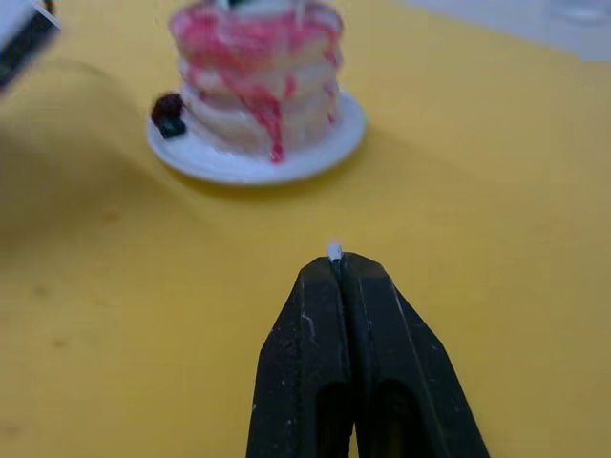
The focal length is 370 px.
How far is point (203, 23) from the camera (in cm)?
16.3
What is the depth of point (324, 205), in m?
0.186
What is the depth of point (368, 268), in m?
0.084
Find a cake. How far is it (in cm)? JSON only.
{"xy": [260, 62], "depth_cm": 15.8}
